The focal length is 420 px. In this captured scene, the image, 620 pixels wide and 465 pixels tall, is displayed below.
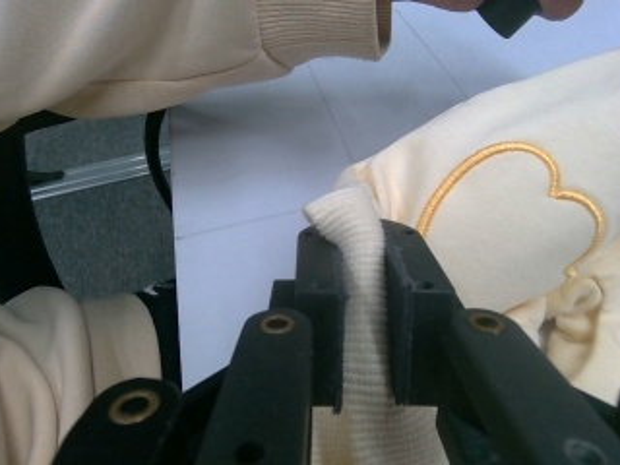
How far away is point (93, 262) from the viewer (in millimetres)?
990

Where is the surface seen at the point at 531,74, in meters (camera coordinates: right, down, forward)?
(0.157, -0.112, 0.293)

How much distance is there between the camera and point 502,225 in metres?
0.12

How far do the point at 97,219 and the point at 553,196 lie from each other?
1.12m

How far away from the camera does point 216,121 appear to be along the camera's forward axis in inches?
11.17

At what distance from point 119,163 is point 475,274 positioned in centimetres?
121.1

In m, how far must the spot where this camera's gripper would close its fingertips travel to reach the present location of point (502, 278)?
0.05

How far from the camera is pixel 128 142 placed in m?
1.23

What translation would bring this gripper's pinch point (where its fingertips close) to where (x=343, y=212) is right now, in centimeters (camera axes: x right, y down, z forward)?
(-0.3, -1.1, -1.8)

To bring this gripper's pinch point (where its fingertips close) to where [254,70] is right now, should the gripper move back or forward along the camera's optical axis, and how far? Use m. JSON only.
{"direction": "forward", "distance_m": 0.115}

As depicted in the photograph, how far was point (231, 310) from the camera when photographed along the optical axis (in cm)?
19.9

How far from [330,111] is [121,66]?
12.8cm

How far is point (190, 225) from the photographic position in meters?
0.23

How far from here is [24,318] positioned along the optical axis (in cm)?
30.3

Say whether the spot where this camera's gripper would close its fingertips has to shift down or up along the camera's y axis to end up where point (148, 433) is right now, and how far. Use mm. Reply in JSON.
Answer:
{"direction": "down", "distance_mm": 18}

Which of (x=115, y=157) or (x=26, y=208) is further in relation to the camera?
(x=115, y=157)

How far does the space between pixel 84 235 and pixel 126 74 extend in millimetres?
935

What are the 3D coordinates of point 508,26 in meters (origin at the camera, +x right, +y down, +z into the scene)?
(0.093, -0.096, 0.194)

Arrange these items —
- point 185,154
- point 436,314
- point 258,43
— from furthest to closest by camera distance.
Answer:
point 185,154, point 258,43, point 436,314

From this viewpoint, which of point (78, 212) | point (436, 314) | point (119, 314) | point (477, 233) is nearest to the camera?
point (436, 314)

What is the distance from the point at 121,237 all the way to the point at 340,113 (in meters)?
0.89

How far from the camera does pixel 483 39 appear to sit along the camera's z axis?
32.4 cm

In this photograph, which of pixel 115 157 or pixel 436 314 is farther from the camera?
pixel 115 157

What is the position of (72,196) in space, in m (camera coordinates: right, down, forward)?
(-0.623, -0.094, 1.112)

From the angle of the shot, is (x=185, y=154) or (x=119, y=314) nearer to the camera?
(x=185, y=154)

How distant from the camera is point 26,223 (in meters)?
0.35
